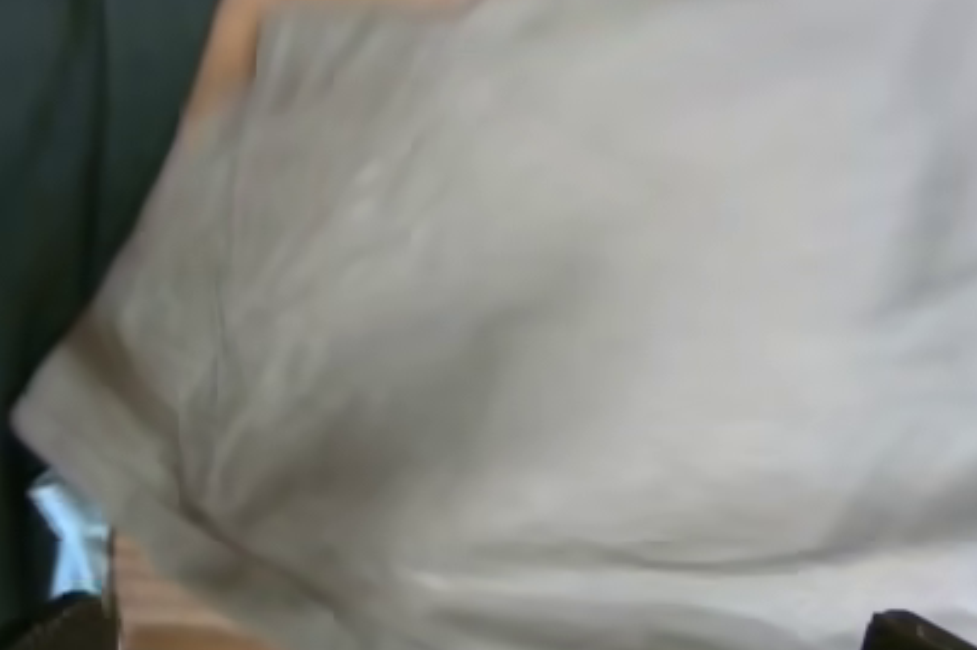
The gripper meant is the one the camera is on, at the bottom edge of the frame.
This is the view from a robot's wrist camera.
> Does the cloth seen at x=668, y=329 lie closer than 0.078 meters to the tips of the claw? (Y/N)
N.
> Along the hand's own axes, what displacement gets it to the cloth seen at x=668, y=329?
Right by 0.062 meters, then down by 0.038 meters, then forward by 0.179 meters.
